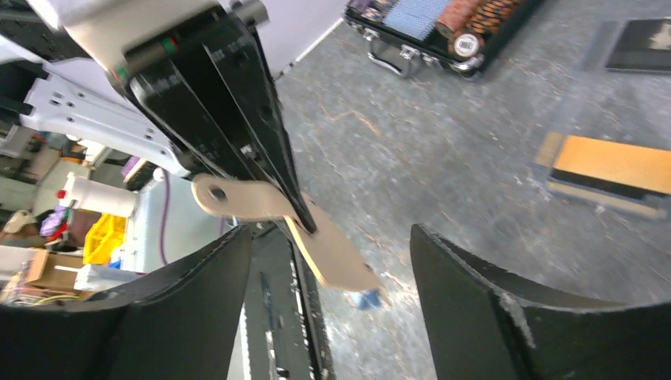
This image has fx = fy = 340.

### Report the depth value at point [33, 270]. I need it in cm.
269.0 cm, roughly.

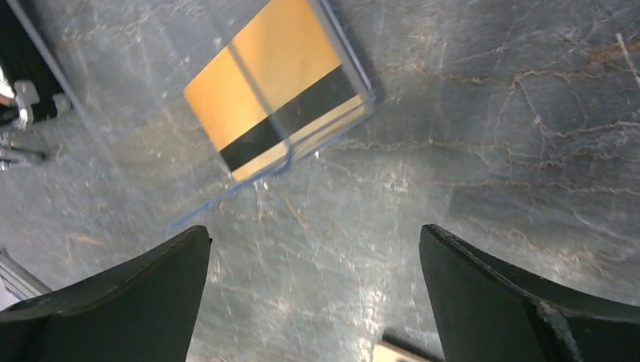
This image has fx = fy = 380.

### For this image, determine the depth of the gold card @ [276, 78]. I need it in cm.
The depth is 16.1 cm.

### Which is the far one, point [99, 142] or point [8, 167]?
Point [8, 167], by depth.

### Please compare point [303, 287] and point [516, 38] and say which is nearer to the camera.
Point [516, 38] is the nearer one.

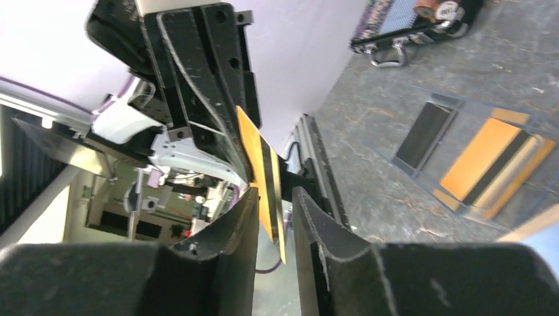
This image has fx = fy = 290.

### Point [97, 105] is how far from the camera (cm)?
75.1 cm or so.

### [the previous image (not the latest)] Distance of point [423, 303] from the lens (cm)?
It's about 18.3 cm away.

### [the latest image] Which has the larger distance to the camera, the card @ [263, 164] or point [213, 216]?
The farther one is point [213, 216].

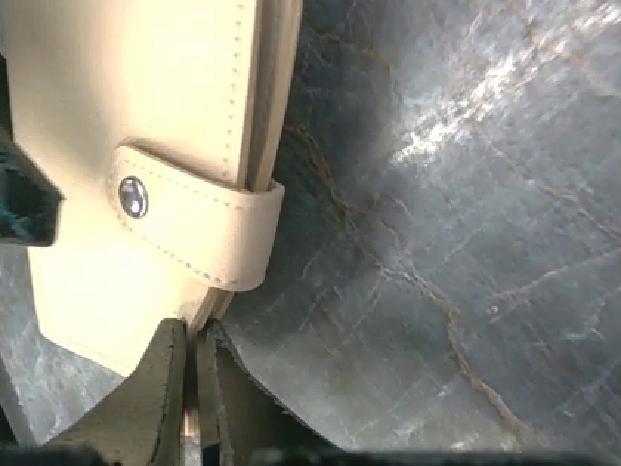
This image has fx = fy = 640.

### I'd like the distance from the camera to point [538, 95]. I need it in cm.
13.0 cm from the camera.

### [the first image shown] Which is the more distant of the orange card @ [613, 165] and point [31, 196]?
That's point [31, 196].

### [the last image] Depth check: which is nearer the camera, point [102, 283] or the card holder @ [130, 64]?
It's the card holder @ [130, 64].

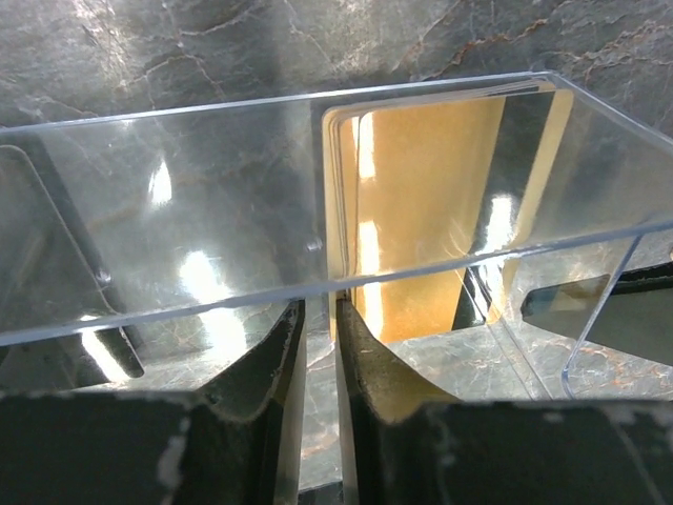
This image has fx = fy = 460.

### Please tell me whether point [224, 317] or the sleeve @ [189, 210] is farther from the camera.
point [224, 317]

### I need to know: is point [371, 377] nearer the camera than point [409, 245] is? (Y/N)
Y

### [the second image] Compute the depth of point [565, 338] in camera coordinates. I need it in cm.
That's 6.1 cm.

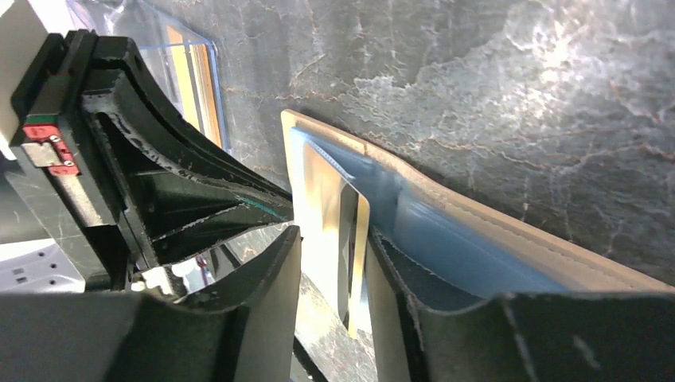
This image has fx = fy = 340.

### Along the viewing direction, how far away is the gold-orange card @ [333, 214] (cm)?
Somewhere near 16.0 cm.

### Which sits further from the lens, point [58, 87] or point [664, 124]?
Point [58, 87], by depth.

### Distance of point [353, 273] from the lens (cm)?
16.1 cm.

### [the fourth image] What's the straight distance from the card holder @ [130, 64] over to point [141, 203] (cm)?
It's about 3.0 cm.

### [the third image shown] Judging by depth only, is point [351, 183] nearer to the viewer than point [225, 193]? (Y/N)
Y

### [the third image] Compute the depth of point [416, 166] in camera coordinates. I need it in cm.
That's 37.7 cm.

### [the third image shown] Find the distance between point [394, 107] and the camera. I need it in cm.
46.6 cm, roughly.

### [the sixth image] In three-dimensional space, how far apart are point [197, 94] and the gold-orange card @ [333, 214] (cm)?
Best guess: 19.7 cm.

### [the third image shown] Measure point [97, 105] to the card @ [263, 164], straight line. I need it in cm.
I get 77.4 cm.

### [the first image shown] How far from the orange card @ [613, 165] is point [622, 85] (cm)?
Close to 8.9 cm.

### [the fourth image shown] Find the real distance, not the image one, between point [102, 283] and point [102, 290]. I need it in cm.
I get 0.2 cm.

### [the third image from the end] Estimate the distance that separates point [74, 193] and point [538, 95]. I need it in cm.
That's roughly 10.6 cm.

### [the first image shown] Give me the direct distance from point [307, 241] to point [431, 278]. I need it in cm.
Straight line: 9.7 cm.

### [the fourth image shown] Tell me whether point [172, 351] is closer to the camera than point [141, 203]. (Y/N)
Y

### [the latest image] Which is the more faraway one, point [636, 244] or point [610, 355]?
I think point [636, 244].

